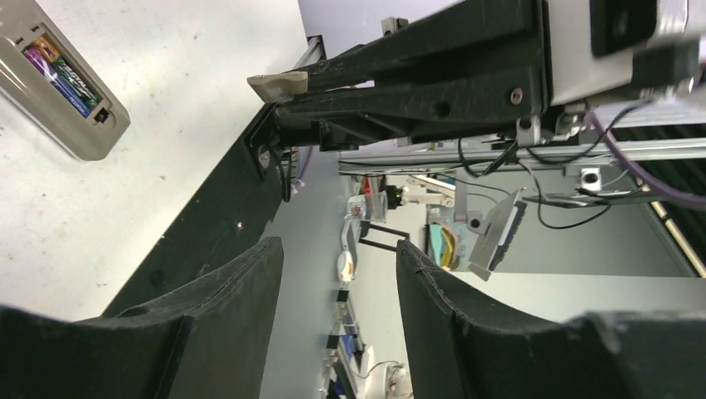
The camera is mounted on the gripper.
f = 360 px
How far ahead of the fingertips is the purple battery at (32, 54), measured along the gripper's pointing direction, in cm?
10.2
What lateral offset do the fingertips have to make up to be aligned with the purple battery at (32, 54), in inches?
left: 6.7
